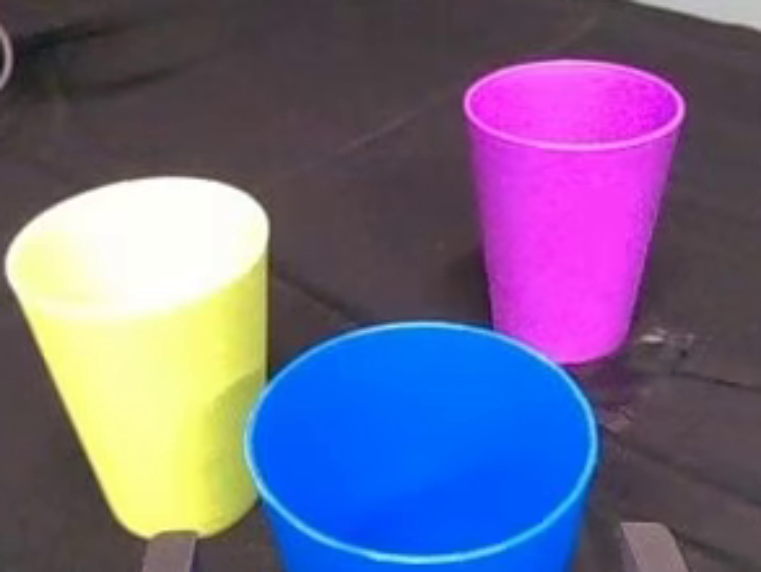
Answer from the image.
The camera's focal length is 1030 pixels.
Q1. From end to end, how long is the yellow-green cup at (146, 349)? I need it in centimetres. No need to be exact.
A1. 10 cm

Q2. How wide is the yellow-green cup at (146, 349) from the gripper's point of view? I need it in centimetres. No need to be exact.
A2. 5 cm

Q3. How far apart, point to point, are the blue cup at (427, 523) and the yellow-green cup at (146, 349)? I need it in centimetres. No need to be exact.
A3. 7 cm

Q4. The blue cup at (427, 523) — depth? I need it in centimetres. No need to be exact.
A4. 23 cm

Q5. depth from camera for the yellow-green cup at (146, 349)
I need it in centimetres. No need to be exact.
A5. 23 cm

